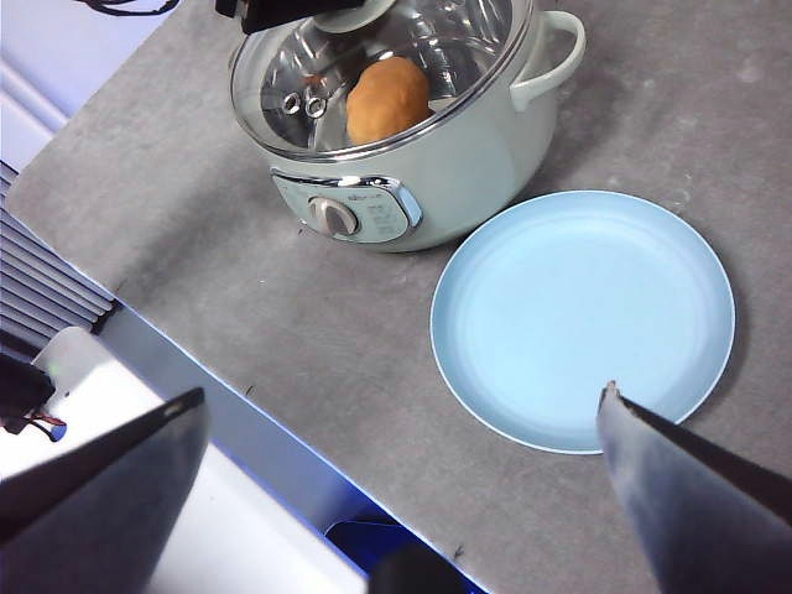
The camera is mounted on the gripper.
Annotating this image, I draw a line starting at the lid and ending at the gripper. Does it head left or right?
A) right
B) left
A
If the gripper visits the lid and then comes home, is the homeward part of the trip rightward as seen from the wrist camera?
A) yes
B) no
A
